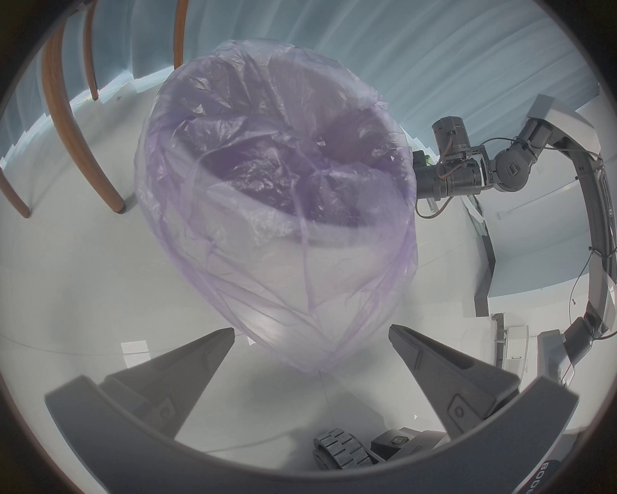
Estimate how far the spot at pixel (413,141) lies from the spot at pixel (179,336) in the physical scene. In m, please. 1.381 m
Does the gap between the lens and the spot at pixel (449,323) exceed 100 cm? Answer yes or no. no
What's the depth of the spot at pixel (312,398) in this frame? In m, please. 0.260 m
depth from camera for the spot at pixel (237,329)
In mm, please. 250 mm
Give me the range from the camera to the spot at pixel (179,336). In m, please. 0.204 m
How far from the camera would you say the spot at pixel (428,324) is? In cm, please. 46.0 cm
